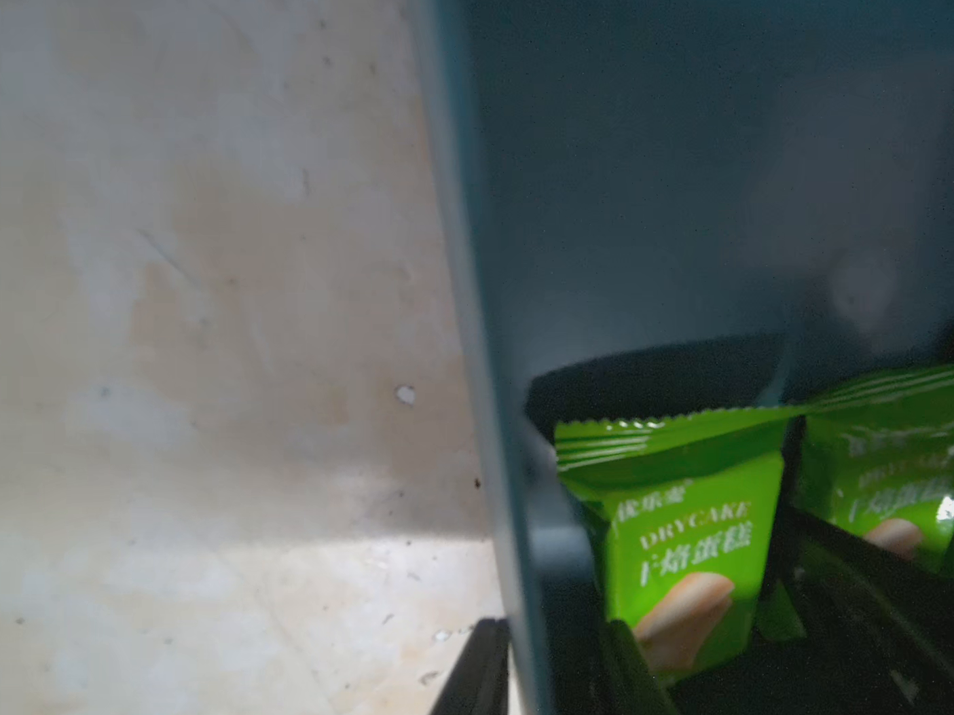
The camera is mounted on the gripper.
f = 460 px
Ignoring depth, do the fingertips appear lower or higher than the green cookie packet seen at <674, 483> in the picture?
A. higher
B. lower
B. lower
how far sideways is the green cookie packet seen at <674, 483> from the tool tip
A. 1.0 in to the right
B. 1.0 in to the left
A. 1.0 in to the right
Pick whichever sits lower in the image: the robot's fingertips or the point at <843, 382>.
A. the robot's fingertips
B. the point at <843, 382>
A. the robot's fingertips
